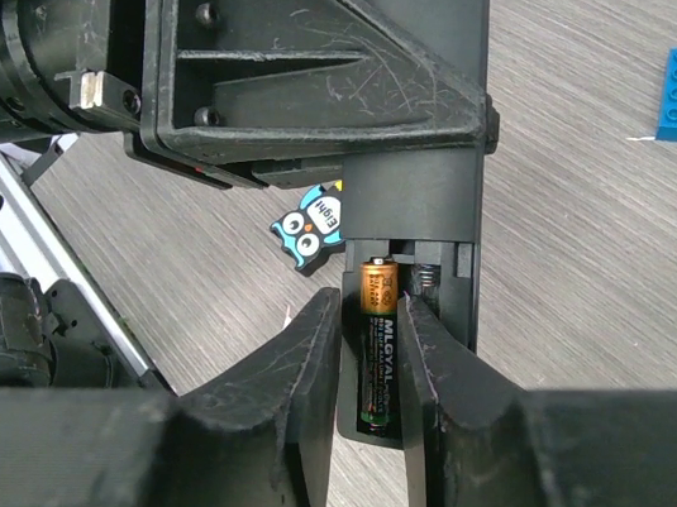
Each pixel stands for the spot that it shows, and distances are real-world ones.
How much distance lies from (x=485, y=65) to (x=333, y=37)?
41mm

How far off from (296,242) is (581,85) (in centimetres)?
24.6

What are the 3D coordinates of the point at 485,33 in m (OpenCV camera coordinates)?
(0.038, -0.058, 0.139)

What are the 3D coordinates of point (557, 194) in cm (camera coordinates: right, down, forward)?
(15.6, -4.2, 37.8)

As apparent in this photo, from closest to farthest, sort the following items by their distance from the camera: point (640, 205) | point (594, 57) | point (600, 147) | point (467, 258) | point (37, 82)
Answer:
point (467, 258) → point (37, 82) → point (640, 205) → point (600, 147) → point (594, 57)

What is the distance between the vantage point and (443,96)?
0.132 metres

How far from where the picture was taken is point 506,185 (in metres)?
0.393

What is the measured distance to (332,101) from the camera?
14.2cm

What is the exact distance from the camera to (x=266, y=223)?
1.494 feet

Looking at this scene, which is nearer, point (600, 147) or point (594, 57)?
point (600, 147)

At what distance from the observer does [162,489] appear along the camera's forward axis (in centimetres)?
4.2

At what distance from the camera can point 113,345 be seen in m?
0.458

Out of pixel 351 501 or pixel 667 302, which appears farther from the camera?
pixel 351 501

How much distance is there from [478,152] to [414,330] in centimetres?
5.2

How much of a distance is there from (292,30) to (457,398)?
11.1 cm

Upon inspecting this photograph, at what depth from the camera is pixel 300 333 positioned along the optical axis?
0.111 m

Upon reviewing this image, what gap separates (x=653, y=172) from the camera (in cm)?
35.8

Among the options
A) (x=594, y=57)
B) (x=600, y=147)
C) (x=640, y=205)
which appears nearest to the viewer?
(x=640, y=205)

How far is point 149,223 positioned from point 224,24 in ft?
1.222

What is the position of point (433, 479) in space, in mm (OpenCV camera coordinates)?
(13, 32, 77)

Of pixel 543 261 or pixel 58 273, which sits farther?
pixel 58 273

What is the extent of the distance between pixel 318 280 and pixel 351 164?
0.278 metres

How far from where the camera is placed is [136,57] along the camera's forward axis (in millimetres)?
153
